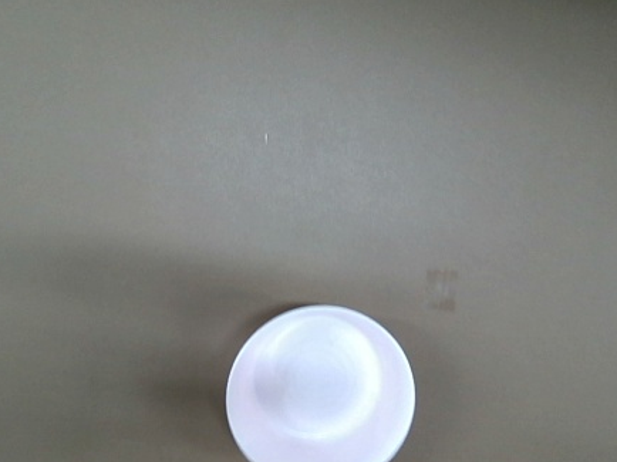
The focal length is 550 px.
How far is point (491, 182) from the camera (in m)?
0.382
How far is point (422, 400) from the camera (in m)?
0.402
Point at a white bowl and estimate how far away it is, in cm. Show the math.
Position in the image: (322, 383)
Edges: (226, 398), (414, 398)
Span in the image = 414 - 226 = 188 px
True span ≈ 12.7 cm
Depth = focal length * true span / span in the image = 550 * 12.7 / 188 = 37.2 cm
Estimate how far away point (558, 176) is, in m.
0.383
